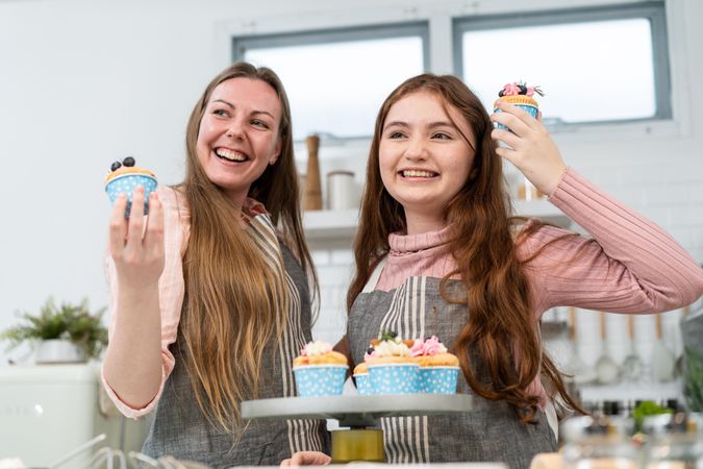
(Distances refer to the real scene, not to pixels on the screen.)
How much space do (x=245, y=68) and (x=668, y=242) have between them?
117 centimetres

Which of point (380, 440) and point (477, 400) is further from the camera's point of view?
point (477, 400)

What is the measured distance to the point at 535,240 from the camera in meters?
1.95

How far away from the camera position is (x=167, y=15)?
4.85 metres

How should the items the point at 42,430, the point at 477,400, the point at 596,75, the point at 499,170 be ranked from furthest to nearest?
the point at 596,75, the point at 42,430, the point at 499,170, the point at 477,400

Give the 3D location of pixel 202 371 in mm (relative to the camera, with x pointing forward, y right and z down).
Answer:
(1896, -312, 287)

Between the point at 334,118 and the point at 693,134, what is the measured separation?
181cm

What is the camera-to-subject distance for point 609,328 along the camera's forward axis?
4.38 m

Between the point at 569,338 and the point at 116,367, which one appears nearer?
the point at 116,367

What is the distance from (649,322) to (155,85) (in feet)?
9.14

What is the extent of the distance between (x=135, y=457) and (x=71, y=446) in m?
2.93

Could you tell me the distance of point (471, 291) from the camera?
185cm

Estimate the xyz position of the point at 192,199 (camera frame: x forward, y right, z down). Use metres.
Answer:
(2.13, -0.38, -0.08)

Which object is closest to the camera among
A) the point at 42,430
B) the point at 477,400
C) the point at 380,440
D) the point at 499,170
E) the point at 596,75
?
the point at 380,440

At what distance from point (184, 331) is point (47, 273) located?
304 cm

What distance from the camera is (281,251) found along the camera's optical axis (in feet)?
7.54

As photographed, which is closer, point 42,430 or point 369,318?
point 369,318

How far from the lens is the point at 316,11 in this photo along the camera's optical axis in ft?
15.7

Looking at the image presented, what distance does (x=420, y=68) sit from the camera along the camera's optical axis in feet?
15.6

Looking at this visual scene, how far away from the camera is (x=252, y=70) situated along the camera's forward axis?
2.38 m

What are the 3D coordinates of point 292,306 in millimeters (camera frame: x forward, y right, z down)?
(2111, -139, 169)

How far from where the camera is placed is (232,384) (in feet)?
6.22

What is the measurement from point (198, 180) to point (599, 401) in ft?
8.90
